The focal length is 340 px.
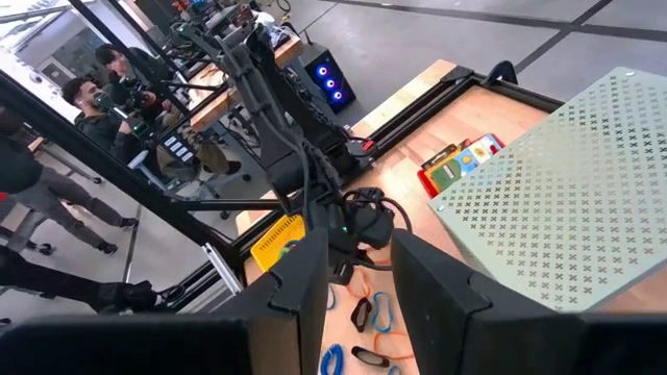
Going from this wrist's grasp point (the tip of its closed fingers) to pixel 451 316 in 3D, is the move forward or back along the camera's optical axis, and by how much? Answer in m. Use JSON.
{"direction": "back", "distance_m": 0.043}

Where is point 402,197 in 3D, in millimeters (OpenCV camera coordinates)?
(146, 25, 698)

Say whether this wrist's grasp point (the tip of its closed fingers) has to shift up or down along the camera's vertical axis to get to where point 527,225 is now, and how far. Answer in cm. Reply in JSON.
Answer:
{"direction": "down", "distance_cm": 2.7}

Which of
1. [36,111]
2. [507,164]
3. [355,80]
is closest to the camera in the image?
[507,164]

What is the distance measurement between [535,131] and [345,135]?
0.429m

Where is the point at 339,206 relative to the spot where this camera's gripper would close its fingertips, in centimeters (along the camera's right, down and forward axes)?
(-0.1, 1.1, 36.4)

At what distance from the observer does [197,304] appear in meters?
0.835

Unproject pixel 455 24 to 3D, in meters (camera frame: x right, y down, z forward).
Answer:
(1.008, -1.309, 2.736)

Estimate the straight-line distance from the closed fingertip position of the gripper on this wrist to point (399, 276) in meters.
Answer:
0.017

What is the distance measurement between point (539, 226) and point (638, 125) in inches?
6.66

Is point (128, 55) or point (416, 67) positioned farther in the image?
point (416, 67)

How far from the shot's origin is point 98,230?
385.6cm

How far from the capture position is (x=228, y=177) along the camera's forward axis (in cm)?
275.7

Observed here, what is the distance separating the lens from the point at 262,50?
547mm

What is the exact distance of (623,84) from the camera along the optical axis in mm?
432

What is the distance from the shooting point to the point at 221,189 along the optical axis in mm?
2865

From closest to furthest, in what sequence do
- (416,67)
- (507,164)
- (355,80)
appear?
(507,164)
(416,67)
(355,80)

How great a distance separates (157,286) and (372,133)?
233.4cm

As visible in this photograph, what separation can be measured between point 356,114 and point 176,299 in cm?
208.1

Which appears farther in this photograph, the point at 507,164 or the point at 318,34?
the point at 318,34

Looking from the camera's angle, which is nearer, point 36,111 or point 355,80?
point 36,111

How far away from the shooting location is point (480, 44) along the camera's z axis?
2.373 m

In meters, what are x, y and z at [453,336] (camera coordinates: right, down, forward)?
(0.024, 0.030, 0.066)

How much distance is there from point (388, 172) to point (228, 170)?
2138 mm

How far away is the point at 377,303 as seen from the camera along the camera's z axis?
22.55 inches

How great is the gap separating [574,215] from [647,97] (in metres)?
0.186

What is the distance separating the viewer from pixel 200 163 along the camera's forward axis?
2398 mm
